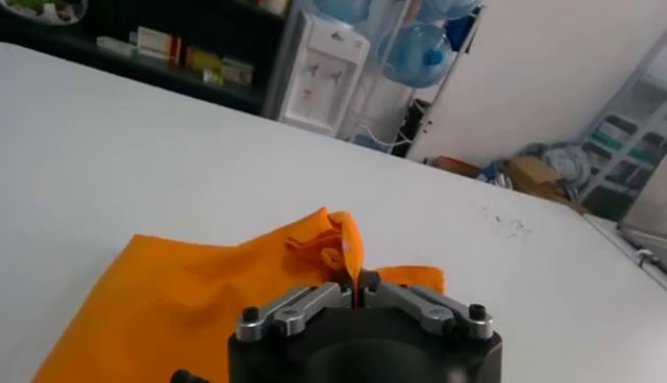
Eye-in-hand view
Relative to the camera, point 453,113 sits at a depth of 215.4 cm.
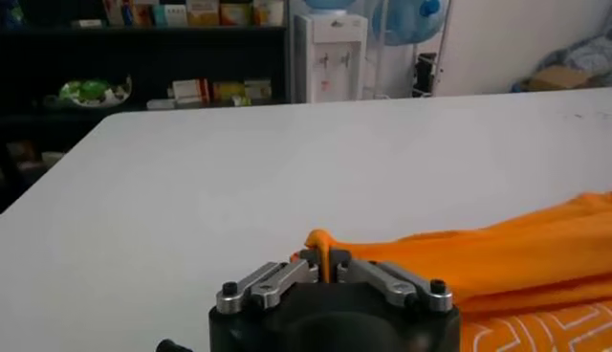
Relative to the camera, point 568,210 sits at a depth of 31.5 cm.
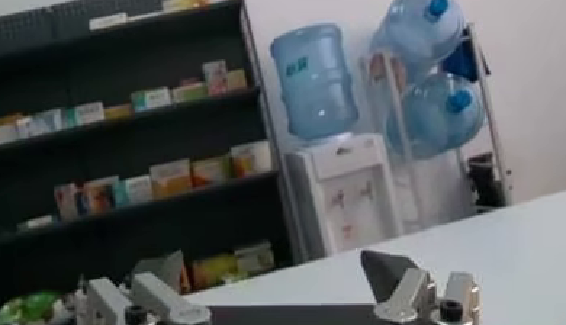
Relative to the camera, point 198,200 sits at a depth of 193.7 cm.
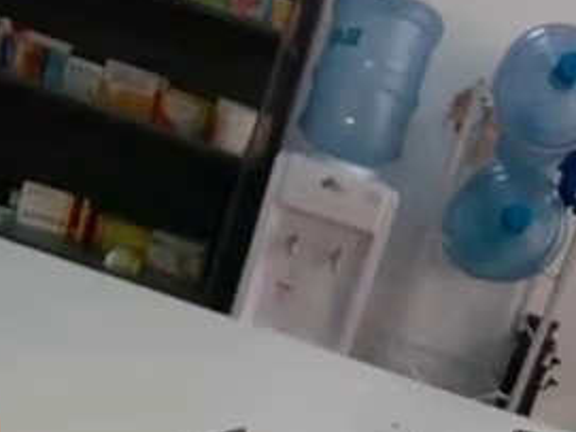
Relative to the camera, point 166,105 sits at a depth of 192.8 cm.
